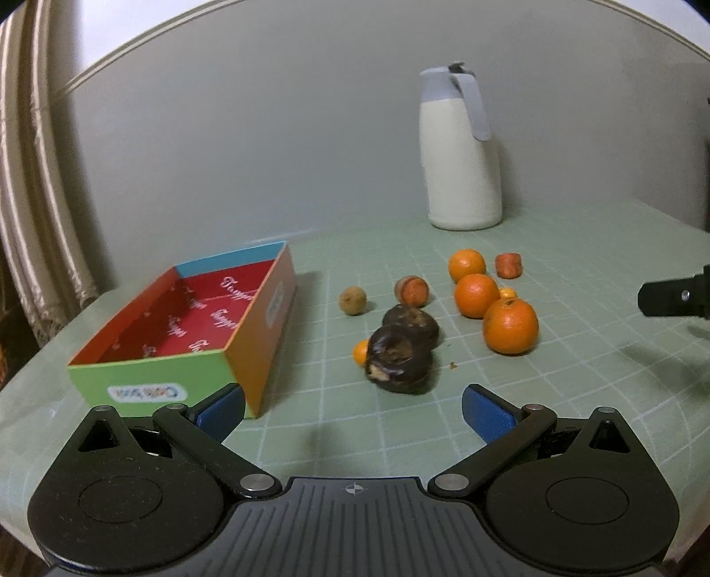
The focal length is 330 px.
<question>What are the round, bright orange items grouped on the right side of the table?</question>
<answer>They are oranges or similar small citrus fruits.</answer>
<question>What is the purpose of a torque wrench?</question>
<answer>A torque wrench is used to tighten a nut or bolt to a specified torque.</answer>
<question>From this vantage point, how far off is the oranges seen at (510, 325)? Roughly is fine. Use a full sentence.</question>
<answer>The distance between the lens and the oranges seen at (510, 325) is 208 mm.</answer>
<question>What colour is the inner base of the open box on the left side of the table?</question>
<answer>Red</answer>
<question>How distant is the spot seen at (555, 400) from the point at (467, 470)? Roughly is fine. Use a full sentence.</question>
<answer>The distance of the point at (467, 470) from the spot seen at (555, 400) is about 145 mm.</answer>
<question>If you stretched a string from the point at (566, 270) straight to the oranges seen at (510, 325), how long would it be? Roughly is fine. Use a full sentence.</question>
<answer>Measured in 3D, the distance from the point at (566, 270) to the oranges seen at (510, 325) is 181 mm.</answer>
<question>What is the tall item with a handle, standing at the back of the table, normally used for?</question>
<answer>Holding and pouring drinks</answer>
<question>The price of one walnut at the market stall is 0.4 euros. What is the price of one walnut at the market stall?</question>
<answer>0.4 euros</answer>
